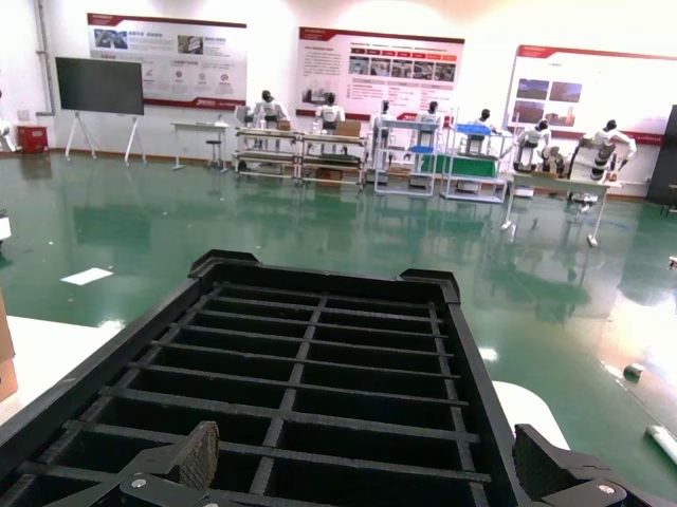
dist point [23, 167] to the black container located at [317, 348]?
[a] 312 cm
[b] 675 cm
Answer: [b] 675 cm
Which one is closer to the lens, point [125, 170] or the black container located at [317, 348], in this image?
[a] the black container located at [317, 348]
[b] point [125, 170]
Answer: [a] the black container located at [317, 348]
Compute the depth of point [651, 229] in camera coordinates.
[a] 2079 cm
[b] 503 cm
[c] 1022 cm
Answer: [b] 503 cm
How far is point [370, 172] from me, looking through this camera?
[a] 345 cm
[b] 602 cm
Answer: [b] 602 cm
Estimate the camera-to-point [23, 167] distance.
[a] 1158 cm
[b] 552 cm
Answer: [b] 552 cm
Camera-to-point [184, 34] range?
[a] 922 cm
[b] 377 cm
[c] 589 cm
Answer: [c] 589 cm
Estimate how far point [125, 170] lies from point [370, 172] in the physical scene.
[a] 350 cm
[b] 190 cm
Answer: [a] 350 cm
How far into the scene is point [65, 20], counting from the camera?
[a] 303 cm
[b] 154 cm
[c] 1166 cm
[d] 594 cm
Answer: [d] 594 cm
